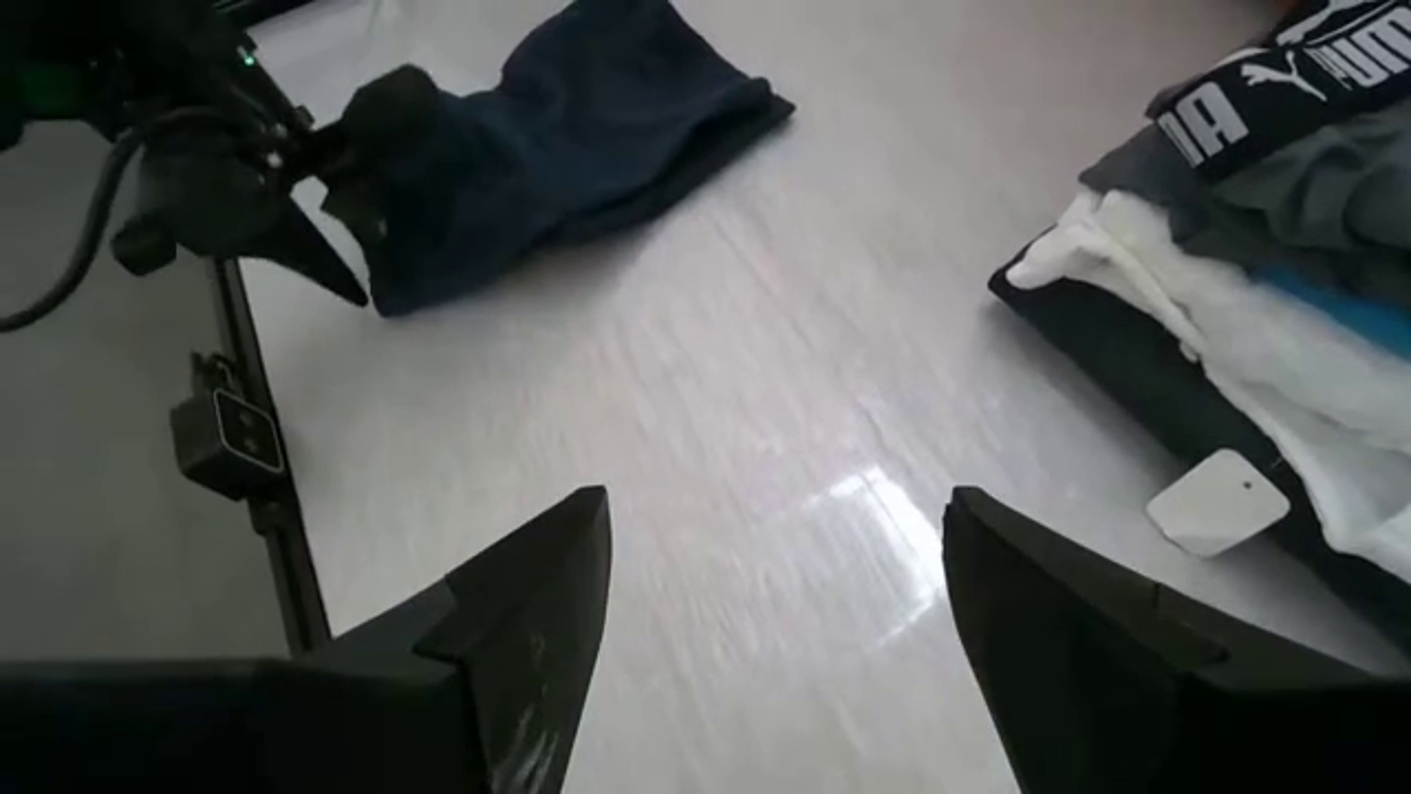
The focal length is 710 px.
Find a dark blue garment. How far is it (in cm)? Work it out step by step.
Position in the image: (561, 155)
Opposite edges: (371, 285), (706, 44)
Size in pixels = √((706 - 371)² + (285 - 44)²) = 413 px
True size ≈ 29.8 cm
Distance from the camera = focal length · true size / size in pixels = 710 · 29.8 / 413 = 51.2 cm
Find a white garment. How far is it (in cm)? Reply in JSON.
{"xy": [1315, 384], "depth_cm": 27.0}
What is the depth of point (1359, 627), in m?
0.306
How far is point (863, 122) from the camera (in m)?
0.500
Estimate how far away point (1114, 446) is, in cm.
35.9
